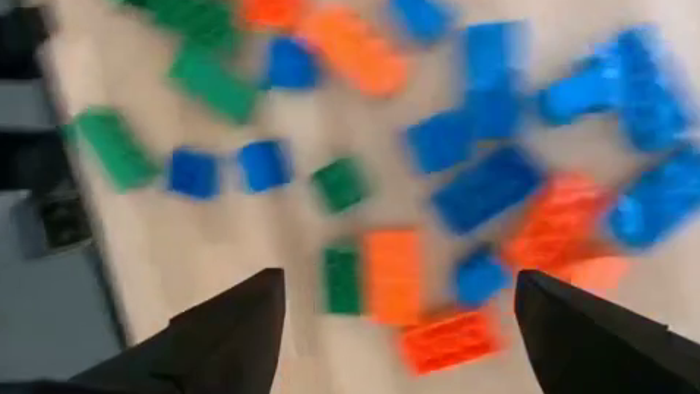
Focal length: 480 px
Quick check: is the block at column 492, row 186 less than 3 inches wide? yes
Versus the green studded plastic brick at column 101, row 126, is the orange brick at column 391, row 245 further right or further left in the image? right
In the picture, would the block at column 492, row 186 be moved right or left to get to the green studded plastic brick at column 101, row 126? left
I'm curious, is the orange brick at column 391, row 245 wider than 0.7 inches? yes
The green studded plastic brick at column 101, row 126 narrower than 3 inches? yes
In the image, is the green studded plastic brick at column 101, row 126 down or up with respect to the orange brick at column 391, row 245? up
With respect to the image's vertical axis, is the block at column 492, row 186 displaced down or up from the green studded plastic brick at column 101, row 126? down
